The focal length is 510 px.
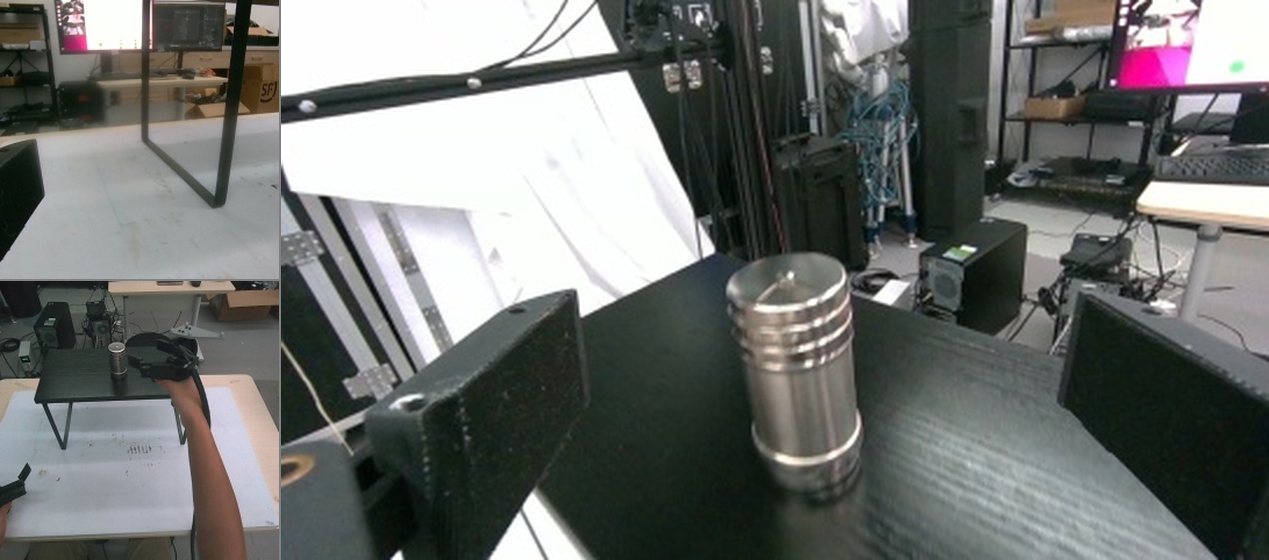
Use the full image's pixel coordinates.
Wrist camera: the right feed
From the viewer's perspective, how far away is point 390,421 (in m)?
0.056

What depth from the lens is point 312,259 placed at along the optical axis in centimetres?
137.1

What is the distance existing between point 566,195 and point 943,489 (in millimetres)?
1762

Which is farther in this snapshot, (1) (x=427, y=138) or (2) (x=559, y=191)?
(2) (x=559, y=191)

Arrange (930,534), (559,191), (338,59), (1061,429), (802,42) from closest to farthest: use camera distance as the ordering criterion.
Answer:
(930,534) → (1061,429) → (338,59) → (559,191) → (802,42)

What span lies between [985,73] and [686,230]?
145.6cm

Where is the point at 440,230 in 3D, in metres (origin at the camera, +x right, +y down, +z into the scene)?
(-1.035, -0.149, 1.558)

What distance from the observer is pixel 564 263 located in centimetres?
173.2

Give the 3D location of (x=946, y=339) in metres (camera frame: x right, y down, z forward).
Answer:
(0.089, 0.032, 0.263)

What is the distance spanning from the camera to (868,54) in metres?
2.461

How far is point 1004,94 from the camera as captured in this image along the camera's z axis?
9.059 ft

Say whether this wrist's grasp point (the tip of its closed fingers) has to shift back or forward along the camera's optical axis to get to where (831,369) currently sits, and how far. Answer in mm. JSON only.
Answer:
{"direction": "forward", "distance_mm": 55}

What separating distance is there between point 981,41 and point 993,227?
2.997 feet

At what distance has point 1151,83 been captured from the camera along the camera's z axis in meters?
1.213

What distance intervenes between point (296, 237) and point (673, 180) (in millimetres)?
1097

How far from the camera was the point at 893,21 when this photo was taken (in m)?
2.449

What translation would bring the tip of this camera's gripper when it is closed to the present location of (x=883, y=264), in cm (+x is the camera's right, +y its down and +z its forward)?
(49.8, -6.9, 225.8)

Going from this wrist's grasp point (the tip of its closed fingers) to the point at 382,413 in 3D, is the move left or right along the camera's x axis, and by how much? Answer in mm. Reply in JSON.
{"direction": "left", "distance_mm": 53}

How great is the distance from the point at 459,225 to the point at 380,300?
0.310 metres

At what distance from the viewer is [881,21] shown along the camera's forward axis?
8.095 feet

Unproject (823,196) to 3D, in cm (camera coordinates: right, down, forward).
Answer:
(19.2, -32.5, 203.6)

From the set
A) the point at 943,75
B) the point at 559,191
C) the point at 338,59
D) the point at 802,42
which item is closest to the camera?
the point at 338,59

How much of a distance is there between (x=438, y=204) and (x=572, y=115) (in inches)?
19.76

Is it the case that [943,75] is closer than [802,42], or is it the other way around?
[943,75]

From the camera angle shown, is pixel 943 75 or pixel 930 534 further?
pixel 943 75

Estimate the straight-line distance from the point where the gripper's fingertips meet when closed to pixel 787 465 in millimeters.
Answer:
93

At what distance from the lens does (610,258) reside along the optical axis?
72.87 inches
